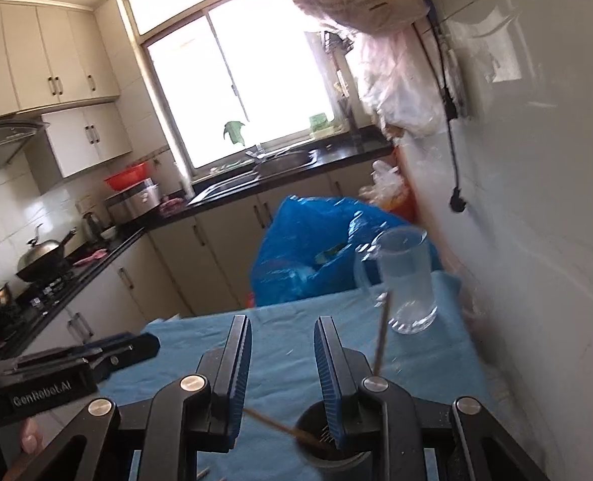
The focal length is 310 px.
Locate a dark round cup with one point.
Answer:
(338,459)

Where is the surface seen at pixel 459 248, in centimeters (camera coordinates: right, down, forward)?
(42.1, 1.9, 72.1)

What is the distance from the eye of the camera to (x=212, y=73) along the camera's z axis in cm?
183.9

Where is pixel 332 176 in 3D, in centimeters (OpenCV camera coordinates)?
(17.1, -30.1, 143.6)

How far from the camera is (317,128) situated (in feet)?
6.222

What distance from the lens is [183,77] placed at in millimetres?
1865

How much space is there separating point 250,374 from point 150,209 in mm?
1458

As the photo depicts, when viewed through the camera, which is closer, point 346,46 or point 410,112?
point 410,112

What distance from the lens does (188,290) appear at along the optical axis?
183.3 cm

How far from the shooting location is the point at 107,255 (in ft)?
4.367

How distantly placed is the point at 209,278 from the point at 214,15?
5.826 feet

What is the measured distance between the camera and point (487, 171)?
0.437 metres

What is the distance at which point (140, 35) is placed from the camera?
171.1 cm

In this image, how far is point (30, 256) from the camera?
3.450 ft

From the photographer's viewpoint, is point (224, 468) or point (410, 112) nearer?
point (224, 468)

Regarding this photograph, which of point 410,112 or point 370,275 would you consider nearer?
point 410,112

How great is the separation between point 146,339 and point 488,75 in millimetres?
483

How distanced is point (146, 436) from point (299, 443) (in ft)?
0.798
